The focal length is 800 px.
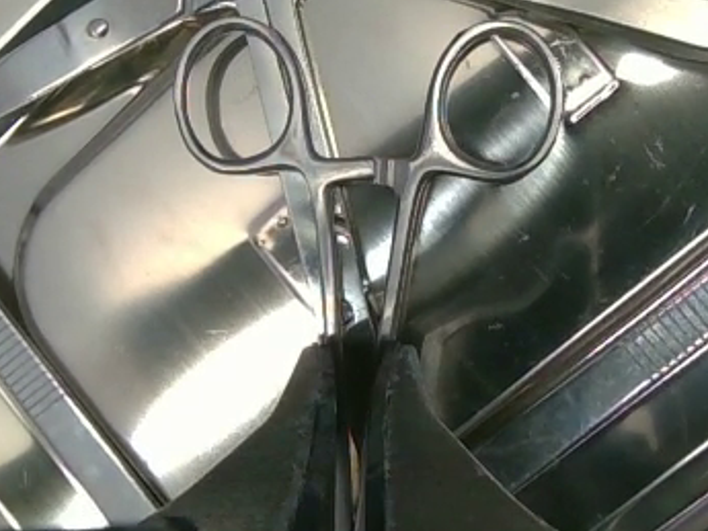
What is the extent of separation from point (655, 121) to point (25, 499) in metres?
0.142

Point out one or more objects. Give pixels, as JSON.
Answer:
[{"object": "ring-handled forceps", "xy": [325, 269]}]

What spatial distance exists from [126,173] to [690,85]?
0.345ft

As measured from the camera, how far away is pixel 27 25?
0.157m

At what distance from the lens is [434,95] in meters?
0.138

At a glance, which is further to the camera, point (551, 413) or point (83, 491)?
point (83, 491)

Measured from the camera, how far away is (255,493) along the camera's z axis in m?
0.084

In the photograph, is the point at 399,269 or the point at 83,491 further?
the point at 83,491

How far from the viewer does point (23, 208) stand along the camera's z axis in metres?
0.162

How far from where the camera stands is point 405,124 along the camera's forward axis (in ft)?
0.466

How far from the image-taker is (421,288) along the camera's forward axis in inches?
5.74

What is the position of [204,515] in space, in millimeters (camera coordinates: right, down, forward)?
(-14, 23, 77)

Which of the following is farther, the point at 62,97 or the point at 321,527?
the point at 62,97

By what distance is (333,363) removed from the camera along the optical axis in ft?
0.435

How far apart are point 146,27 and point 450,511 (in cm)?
10.7

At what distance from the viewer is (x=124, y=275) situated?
0.519 feet

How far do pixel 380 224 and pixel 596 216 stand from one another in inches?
1.52

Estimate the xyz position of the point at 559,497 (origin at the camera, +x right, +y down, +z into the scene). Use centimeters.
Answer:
(3.7, 4.2, 14.3)
